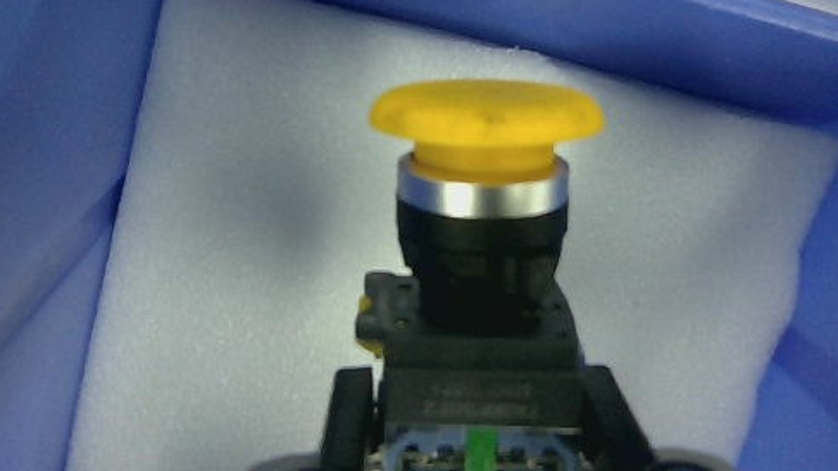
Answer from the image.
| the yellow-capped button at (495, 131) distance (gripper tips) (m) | 0.064 |
